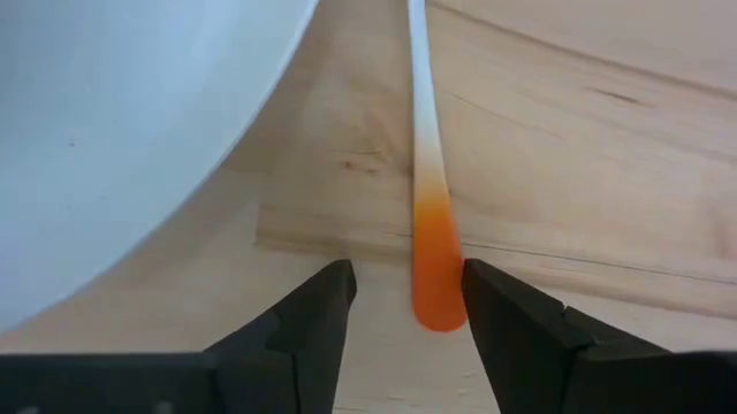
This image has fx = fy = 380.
Vertically, in the tool's frame, how far is it from the tool tip's line to the plate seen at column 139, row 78? (Unit: centimetres) Answer: 5.4 centimeters up
Estimate how far the plate sits to the left or right of the gripper tips. (Unit: centimetres) Answer: 6.4 centimeters left
Depth estimate for the plate, please. (Unit: centimetres) Answer: 8.7 centimeters
